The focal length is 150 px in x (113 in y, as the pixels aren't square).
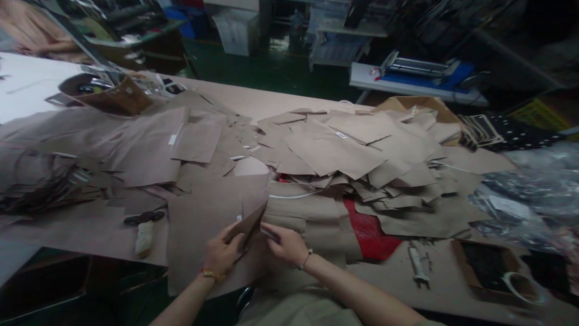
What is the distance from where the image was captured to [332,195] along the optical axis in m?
0.578

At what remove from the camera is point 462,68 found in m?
1.324

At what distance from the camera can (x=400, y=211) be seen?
561 millimetres

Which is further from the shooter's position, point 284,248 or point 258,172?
point 258,172

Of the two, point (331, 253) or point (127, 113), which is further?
point (127, 113)

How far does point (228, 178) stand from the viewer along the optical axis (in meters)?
0.609

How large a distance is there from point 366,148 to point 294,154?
29.0 cm

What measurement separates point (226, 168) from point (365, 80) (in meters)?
1.579

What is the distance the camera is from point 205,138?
621 mm

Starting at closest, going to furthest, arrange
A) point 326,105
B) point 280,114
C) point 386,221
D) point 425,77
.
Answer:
1. point 386,221
2. point 280,114
3. point 326,105
4. point 425,77

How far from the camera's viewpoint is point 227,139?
2.176ft

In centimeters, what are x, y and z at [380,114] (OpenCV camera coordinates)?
(44.1, -31.6, 77.7)

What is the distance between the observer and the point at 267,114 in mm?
864

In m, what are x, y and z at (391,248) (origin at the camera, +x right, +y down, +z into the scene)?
(0.337, 0.379, 0.527)

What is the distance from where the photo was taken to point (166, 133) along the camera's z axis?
614 millimetres

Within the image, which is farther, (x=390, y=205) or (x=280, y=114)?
(x=280, y=114)

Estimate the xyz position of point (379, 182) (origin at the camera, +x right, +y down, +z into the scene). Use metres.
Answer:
(0.324, 0.093, 0.574)

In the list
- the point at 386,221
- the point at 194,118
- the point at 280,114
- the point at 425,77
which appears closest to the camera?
the point at 386,221

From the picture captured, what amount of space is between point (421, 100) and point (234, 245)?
130.9 centimetres

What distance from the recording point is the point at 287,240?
363mm

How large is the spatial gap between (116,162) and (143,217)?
30.3cm

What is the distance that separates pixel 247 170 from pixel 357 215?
479 millimetres

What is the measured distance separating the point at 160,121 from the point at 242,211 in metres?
0.640
